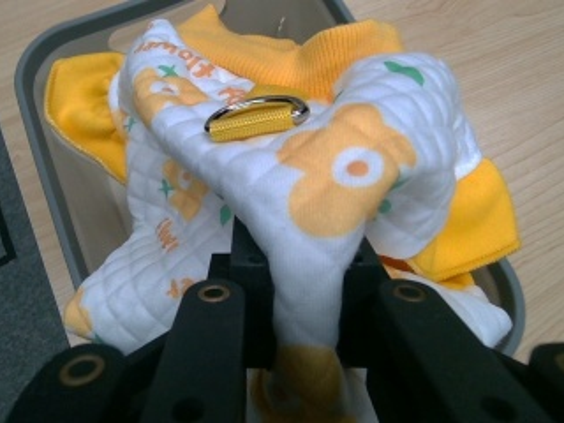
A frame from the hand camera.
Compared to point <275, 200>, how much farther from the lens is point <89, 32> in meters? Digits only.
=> 0.142
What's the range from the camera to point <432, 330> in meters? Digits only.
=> 0.064
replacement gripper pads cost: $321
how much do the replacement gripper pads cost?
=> $321
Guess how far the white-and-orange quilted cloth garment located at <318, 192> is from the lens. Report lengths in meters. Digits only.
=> 0.081
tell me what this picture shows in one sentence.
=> a black gripper is pinching a white quilted garment with orange flowers and yellow trim, above a bin on a light wood-look surface.
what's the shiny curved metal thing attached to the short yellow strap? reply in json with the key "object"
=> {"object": "metal d-ring"}
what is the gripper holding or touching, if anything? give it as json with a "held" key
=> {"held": "quilted garment with a flower print"}
